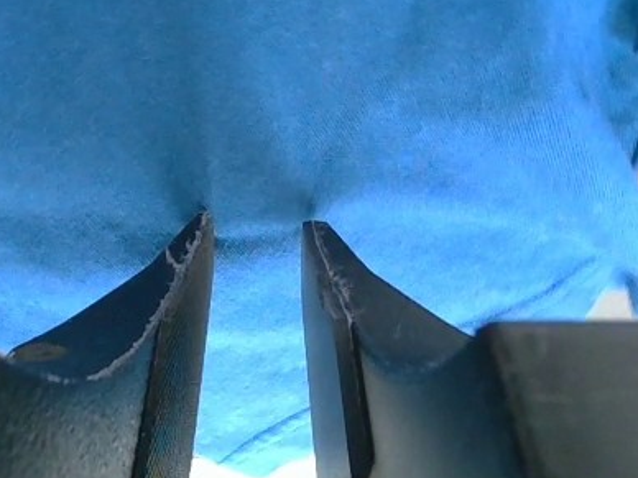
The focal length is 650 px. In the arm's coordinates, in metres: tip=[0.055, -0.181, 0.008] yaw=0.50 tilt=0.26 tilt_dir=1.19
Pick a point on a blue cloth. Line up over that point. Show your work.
Blue cloth: at (270, 5)
Where the gripper would land: (256, 231)
Offset right in the image ≈ 0.004 m
Offset up in the image ≈ 0.054 m
Image right, in the arm's axes = (cos(yaw), sin(yaw)) = (cos(0.50), sin(0.50)) = (0.878, 0.479)
Image up, in the arm's axes = (-sin(yaw), cos(yaw)) = (-0.479, 0.878)
Move = offset right × image right + offset up × image up = 0.004 × (0.878, 0.479) + 0.054 × (-0.479, 0.878) = (-0.022, 0.049) m
Target = tip + move = (0.055, -0.181) + (-0.022, 0.049) = (0.033, -0.132) m
Length of the move = √((-0.022)² + 0.049²) = 0.054 m
Lined up before the move (within 0.02 m)? 0.054 ≥ 0.02, so no
